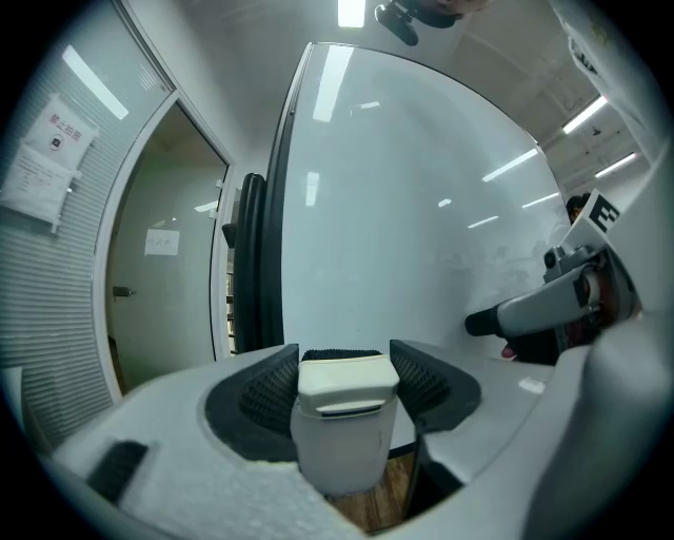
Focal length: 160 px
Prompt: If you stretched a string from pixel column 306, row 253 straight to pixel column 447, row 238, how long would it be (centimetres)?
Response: 15.4 centimetres.

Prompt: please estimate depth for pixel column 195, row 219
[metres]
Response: 0.976 metres.

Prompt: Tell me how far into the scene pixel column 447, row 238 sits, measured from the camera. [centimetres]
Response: 16.0 centimetres.

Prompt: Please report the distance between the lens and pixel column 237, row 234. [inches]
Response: 4.7 inches.

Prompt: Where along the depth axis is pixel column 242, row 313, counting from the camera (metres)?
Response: 0.112 metres.

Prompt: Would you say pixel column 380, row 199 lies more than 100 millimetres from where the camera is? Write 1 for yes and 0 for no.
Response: 1

